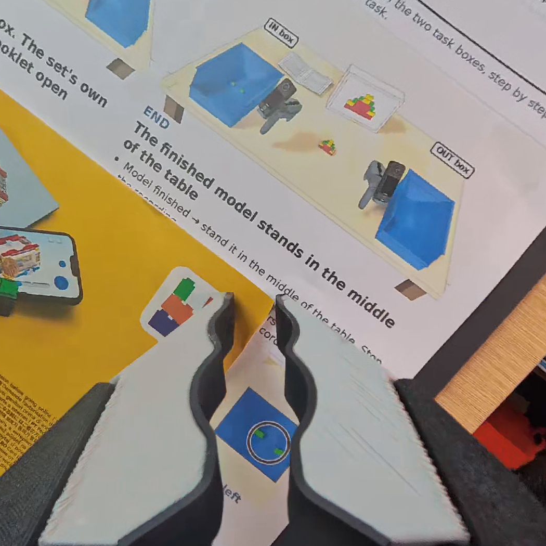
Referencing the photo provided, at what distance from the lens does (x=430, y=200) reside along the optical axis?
0.496 feet

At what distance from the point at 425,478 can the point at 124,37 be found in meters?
0.172

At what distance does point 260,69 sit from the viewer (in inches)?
6.30

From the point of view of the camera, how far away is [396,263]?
0.150 meters

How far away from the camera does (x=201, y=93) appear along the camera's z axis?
16.1 cm

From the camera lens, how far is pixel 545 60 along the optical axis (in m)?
0.154

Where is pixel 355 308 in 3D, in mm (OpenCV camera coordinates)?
(29, 14, 151)

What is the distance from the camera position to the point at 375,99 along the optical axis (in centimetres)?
15.6

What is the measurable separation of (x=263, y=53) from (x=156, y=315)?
0.100m

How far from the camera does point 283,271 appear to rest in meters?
0.154

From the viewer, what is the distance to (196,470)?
0.068 metres

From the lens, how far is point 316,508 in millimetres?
64

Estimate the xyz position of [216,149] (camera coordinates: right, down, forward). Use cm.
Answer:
(-2.1, -4.2, 15.9)

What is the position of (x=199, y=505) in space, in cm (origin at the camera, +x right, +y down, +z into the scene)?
(-1.2, 3.9, 6.3)
